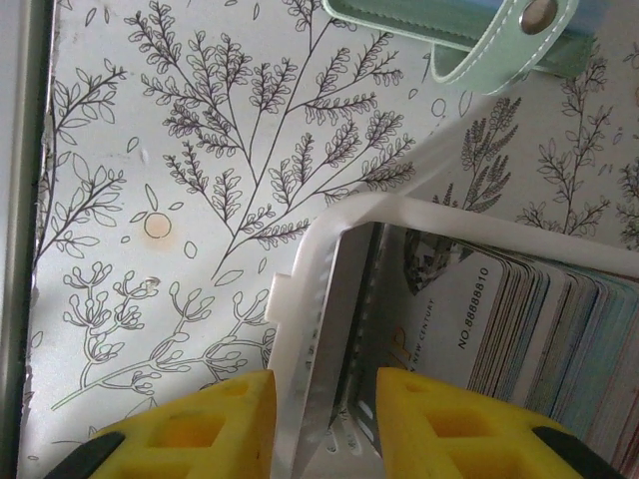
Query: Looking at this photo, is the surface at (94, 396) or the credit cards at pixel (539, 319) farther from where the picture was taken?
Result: The surface at (94, 396), I'd say.
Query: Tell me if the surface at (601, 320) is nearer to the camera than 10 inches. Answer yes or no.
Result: yes
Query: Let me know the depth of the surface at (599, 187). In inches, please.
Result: I'd estimate 6.7 inches.
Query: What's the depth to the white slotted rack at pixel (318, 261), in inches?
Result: 4.1 inches from the camera.
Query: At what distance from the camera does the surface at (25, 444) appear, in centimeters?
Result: Maybe 14.4 centimeters.
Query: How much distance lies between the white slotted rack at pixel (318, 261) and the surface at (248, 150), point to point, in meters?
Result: approx 0.053 meters
